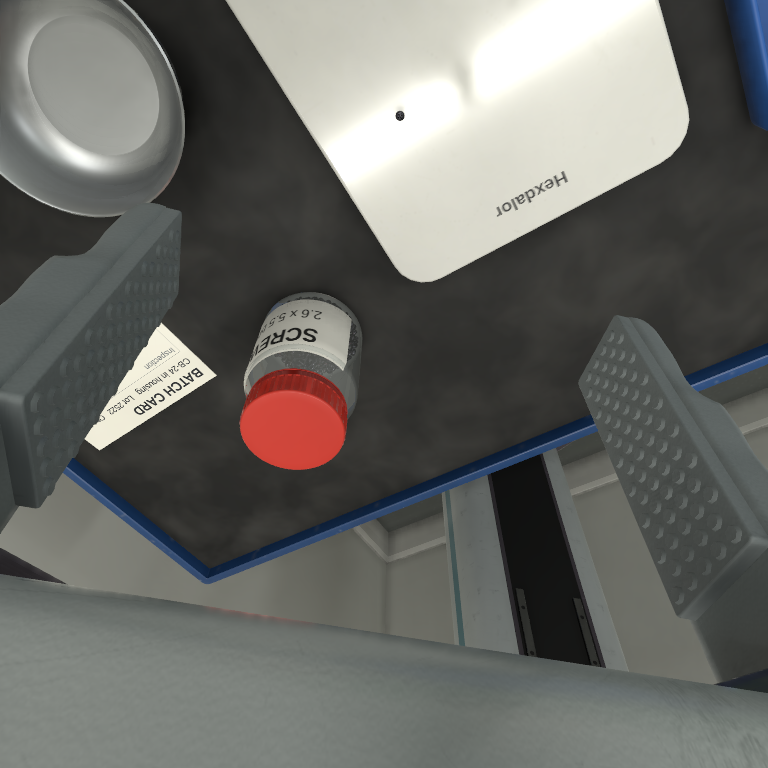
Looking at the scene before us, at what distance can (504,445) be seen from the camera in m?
0.45

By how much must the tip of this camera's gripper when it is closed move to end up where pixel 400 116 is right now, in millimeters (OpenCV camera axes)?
(5, -113, 147)

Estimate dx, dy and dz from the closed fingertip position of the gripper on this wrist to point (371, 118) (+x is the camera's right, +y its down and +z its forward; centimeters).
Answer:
(-1.0, -11.5, 15.3)

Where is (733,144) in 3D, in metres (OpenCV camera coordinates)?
(0.190, -0.130, 0.320)

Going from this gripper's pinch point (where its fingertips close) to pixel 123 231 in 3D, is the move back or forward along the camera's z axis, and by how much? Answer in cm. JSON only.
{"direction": "back", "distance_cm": 2.8}

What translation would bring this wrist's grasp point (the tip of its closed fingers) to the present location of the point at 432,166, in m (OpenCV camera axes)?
(0.022, -0.096, 0.167)

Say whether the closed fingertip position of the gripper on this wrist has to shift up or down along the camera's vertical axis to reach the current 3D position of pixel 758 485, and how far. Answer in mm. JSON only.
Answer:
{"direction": "down", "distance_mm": 37}

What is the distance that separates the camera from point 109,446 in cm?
45.8

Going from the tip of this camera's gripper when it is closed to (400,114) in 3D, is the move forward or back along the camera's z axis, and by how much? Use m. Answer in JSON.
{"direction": "forward", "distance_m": 0.145}

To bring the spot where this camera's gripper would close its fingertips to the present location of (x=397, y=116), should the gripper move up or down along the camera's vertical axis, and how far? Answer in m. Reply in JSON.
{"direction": "up", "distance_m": 0.113}

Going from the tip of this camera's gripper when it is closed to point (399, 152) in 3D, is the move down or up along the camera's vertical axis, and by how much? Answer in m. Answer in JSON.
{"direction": "up", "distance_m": 0.102}

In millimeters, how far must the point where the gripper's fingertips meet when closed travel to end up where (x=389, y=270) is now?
228

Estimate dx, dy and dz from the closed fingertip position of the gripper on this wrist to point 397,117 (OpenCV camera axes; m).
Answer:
(0.003, -0.112, 0.146)

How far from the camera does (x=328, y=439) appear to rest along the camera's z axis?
315 millimetres

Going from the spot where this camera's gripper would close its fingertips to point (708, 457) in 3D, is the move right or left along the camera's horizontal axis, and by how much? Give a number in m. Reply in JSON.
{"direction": "right", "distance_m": 0.054}

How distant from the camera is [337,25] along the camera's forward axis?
0.28 metres

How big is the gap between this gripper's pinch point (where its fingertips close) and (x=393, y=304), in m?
0.24
